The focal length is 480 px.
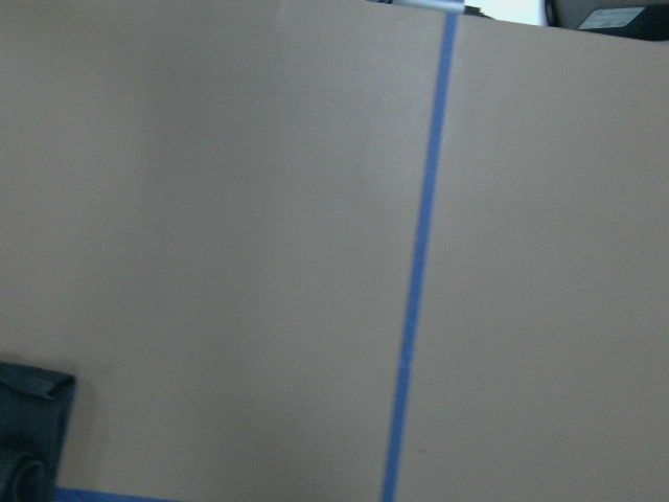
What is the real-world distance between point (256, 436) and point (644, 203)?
344 mm

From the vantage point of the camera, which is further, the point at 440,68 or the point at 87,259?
the point at 440,68

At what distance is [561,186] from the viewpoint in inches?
14.86

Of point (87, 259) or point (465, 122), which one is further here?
point (465, 122)

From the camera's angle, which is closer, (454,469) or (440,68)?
(454,469)

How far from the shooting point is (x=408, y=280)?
0.361 m

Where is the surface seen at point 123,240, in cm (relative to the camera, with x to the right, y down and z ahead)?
(-15.4, -0.7, 35.2)

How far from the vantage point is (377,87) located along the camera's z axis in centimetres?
38.0

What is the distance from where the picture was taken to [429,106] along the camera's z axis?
38.1cm

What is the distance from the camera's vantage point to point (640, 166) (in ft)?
1.256

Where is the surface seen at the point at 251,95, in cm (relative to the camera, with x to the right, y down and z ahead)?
(-6.5, -11.9, 37.4)

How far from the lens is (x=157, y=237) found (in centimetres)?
35.4

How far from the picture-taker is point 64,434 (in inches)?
12.65

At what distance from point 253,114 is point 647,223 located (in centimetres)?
31.8

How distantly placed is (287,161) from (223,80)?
82mm

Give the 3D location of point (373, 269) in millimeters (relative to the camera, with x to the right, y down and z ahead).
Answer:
(28, 15, 361)

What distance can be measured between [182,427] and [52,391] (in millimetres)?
89

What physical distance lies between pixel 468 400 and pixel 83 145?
0.341m

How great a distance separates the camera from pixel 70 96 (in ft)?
1.200

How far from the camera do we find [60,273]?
13.61 inches

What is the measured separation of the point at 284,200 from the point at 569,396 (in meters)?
0.256
